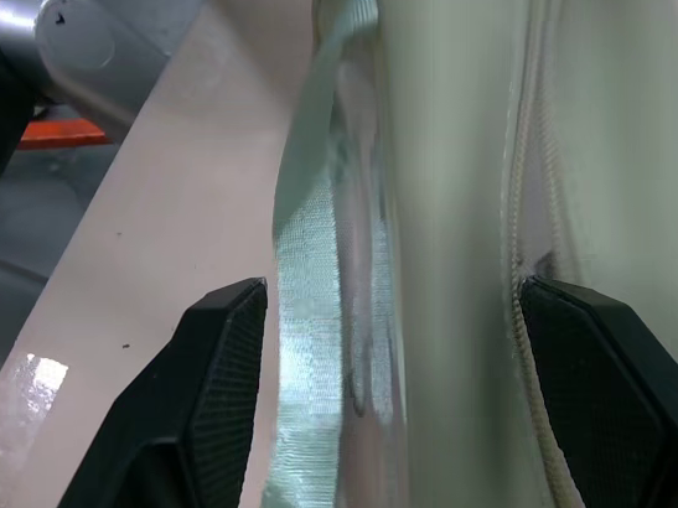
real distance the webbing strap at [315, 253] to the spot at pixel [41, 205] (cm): 95.4
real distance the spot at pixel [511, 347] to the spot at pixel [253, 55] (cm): 22.2
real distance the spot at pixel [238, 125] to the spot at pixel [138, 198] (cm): 6.1
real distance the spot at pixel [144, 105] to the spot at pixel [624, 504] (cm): 25.0
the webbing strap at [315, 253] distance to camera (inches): 4.9
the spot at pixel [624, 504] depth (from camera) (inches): 2.6
